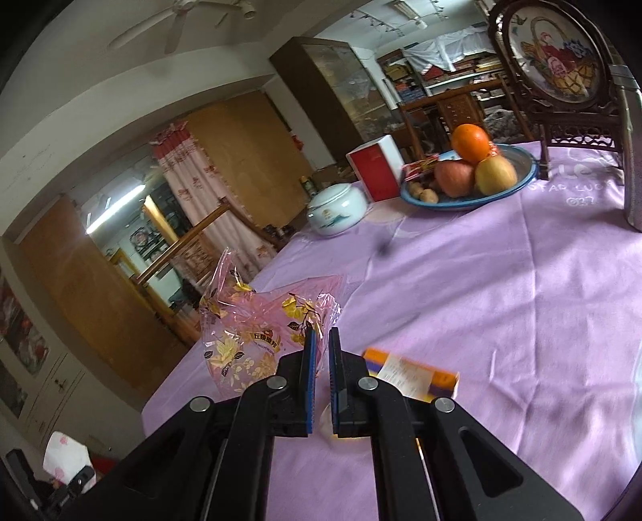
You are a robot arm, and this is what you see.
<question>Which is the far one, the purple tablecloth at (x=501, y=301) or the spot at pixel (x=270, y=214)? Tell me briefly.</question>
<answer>The spot at pixel (x=270, y=214) is deeper.</answer>
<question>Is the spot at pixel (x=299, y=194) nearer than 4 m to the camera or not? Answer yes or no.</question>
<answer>Yes</answer>
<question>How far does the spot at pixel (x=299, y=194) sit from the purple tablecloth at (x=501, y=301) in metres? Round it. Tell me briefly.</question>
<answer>approx 2.4 m</answer>
